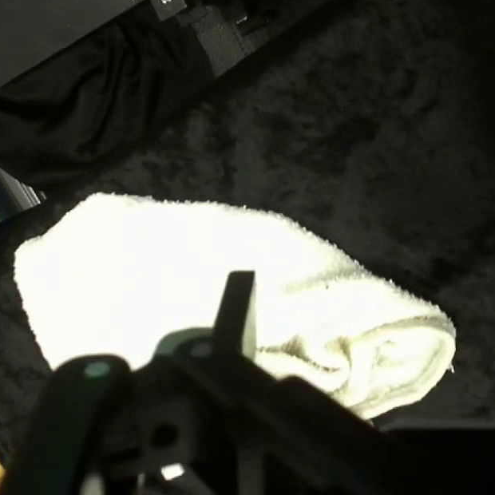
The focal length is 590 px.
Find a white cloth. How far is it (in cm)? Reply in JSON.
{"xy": [126, 268], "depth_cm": 32.2}
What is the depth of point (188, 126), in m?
0.309
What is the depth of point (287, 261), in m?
0.300
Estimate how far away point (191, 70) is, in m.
1.296
